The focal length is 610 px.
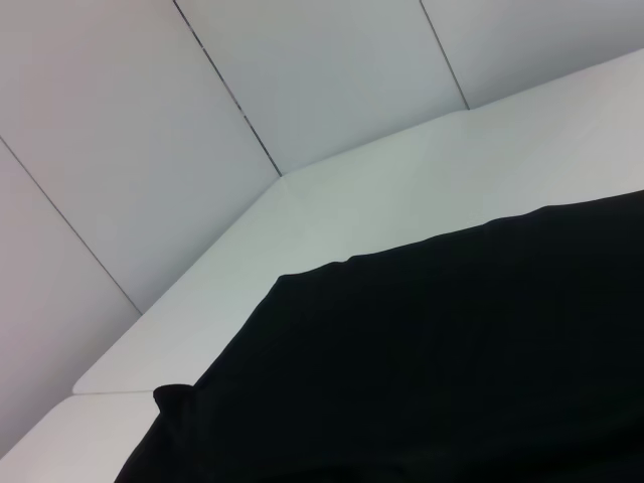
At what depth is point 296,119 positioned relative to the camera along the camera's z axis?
3.600 feet

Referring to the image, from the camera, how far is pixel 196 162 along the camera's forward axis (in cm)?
107.2

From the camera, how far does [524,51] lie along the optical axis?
2.807 feet

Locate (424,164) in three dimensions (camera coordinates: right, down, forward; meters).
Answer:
(0.132, -0.108, 0.839)

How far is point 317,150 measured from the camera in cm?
112.3

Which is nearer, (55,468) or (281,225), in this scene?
(55,468)

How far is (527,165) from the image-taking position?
0.665 metres

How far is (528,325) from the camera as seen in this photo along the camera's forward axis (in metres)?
0.435

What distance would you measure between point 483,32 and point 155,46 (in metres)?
0.531

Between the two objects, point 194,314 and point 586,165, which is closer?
point 586,165

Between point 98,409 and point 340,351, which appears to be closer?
point 340,351

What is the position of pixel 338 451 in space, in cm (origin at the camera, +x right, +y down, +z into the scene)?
(0.7, 14.5, 42.6)

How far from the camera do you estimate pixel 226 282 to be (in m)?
0.858

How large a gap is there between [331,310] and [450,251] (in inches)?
5.14

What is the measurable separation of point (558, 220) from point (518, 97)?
393 millimetres

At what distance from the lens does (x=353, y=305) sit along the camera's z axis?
59.5 centimetres

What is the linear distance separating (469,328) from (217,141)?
75.0 centimetres
